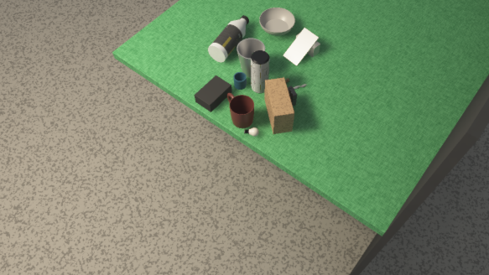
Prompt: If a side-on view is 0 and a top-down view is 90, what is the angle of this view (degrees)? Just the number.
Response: 57

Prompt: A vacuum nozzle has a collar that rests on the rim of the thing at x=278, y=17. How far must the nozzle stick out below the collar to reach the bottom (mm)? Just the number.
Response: 32

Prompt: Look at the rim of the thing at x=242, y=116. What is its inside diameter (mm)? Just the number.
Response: 68

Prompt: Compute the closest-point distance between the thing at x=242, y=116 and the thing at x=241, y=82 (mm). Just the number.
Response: 59

